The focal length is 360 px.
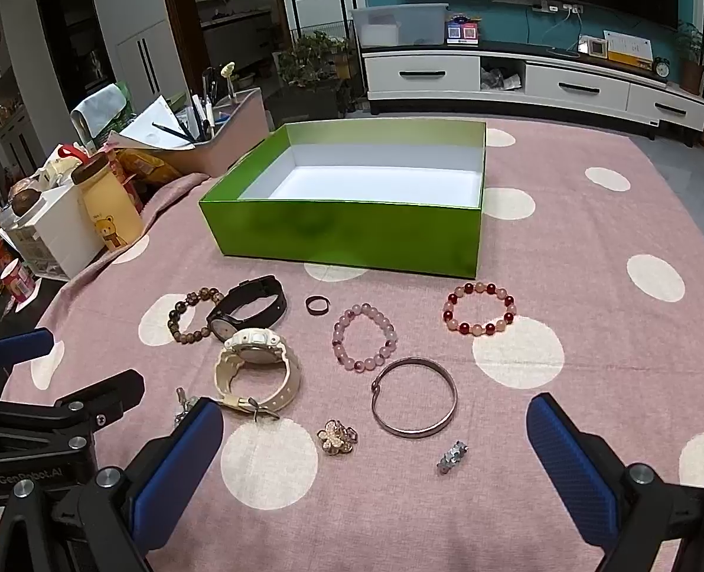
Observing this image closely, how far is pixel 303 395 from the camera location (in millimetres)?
257

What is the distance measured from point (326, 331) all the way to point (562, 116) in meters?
1.966

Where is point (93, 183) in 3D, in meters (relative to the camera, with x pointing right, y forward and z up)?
(-0.359, 0.395, 0.142)

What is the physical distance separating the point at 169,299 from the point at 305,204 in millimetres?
187

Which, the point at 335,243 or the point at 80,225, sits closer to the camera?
the point at 335,243

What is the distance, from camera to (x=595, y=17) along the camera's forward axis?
127.3 centimetres

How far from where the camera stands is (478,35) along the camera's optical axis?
1628 millimetres

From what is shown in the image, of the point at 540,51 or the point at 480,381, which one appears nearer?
the point at 480,381

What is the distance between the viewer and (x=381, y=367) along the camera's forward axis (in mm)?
265

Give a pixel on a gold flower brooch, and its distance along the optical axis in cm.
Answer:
(338, 437), 21.9 cm

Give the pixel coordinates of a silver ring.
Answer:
(453, 458)

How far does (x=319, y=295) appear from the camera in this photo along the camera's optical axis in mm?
328

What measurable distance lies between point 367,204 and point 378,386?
0.466ft

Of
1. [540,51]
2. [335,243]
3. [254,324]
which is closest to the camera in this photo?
[254,324]

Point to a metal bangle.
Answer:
(414,397)

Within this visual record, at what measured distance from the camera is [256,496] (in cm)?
20.5

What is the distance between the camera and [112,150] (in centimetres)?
46.6

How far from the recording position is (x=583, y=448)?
0.071 meters

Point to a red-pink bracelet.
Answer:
(479,308)

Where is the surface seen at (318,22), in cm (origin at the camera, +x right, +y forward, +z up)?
(-23.3, 177.4, 158.9)

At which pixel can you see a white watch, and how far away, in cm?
(258,366), 28.1 cm

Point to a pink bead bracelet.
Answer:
(365,338)

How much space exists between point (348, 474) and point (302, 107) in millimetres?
1889
